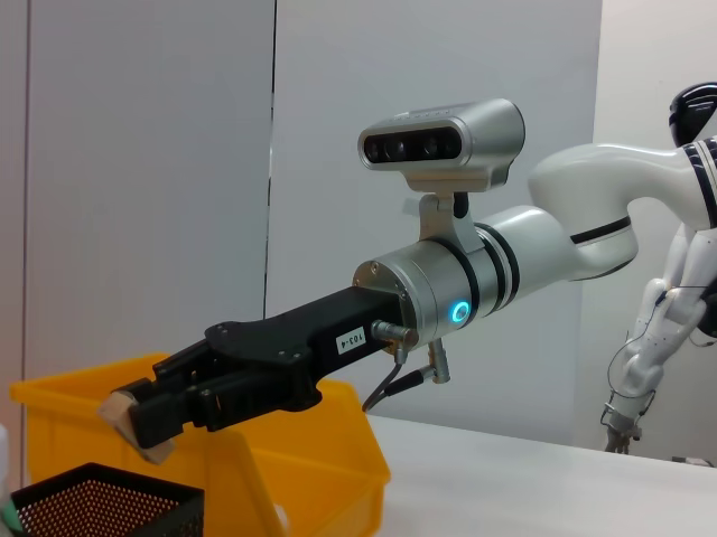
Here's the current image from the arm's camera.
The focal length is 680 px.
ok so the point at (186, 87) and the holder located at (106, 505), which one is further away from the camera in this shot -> The point at (186, 87), by depth.
